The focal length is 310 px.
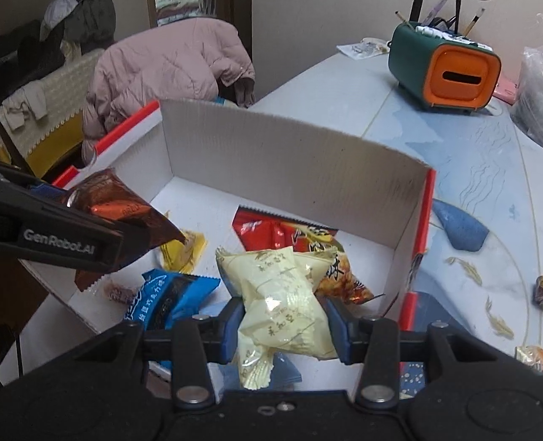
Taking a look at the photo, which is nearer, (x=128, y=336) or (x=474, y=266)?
(x=128, y=336)

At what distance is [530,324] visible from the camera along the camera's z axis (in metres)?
0.23

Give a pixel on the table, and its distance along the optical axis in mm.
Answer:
[525,197], 361 mm

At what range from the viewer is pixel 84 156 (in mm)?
905

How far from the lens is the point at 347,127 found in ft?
1.48

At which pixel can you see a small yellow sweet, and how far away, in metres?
(184,252), 0.274 metres

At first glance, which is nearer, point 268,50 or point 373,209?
point 373,209

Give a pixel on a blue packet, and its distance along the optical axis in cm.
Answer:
[167, 298], 21.4 cm

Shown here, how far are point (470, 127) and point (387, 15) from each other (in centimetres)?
58.4

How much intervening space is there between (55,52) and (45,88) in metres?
0.26

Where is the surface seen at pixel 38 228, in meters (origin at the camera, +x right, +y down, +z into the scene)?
(-0.087, 0.002, 0.093)

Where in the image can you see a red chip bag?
(293, 239)

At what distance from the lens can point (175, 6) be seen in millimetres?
2711

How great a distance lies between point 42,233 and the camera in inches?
3.74

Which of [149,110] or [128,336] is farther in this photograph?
[149,110]

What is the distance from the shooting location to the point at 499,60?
41.3cm

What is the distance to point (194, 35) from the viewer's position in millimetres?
846

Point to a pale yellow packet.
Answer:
(281,302)

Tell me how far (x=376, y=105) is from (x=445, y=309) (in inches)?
15.17

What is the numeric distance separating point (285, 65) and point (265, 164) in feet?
3.30

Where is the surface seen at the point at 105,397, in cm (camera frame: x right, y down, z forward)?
(-3.4, 3.5, 5.0)

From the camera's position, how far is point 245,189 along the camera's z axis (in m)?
0.34
